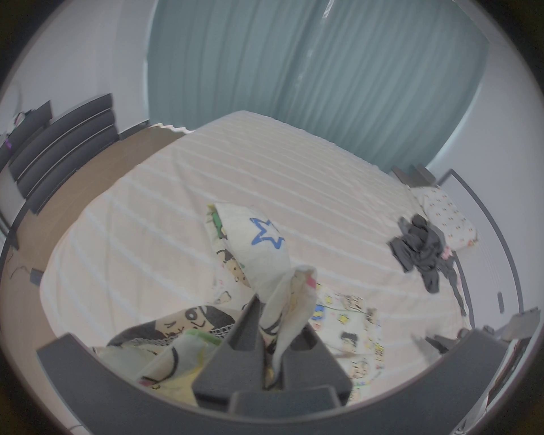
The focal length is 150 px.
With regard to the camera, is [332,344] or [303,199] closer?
[332,344]

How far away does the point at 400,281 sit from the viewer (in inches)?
14.20

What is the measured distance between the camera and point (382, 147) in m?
1.152

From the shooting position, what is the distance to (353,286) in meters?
0.320

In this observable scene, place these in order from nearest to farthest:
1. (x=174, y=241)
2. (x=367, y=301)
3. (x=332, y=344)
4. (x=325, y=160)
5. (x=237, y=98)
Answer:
(x=332, y=344)
(x=174, y=241)
(x=367, y=301)
(x=325, y=160)
(x=237, y=98)

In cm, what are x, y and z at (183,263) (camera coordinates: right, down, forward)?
(-16.9, 8.9, 25.3)

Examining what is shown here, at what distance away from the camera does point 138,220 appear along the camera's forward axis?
0.271m

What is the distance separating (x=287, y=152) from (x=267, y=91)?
881mm

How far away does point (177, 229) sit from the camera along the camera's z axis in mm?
292

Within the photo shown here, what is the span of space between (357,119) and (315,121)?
1.258 feet

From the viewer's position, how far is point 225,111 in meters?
1.230

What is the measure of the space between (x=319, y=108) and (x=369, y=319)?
1.446 meters

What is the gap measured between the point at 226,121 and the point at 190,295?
2.993 ft

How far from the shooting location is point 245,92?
1.072 meters

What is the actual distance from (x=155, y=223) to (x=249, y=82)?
1.402m

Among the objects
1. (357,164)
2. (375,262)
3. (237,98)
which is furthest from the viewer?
(237,98)

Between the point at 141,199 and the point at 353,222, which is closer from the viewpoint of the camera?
the point at 141,199

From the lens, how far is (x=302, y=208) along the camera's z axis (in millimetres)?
445

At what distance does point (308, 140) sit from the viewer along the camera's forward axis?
90.1cm

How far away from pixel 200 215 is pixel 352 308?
16.19 inches

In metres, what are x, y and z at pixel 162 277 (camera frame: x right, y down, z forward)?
(-0.201, 0.110, 0.223)

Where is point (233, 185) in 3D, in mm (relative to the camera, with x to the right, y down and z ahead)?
(-111, -96, 427)

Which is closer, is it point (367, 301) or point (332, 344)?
point (332, 344)
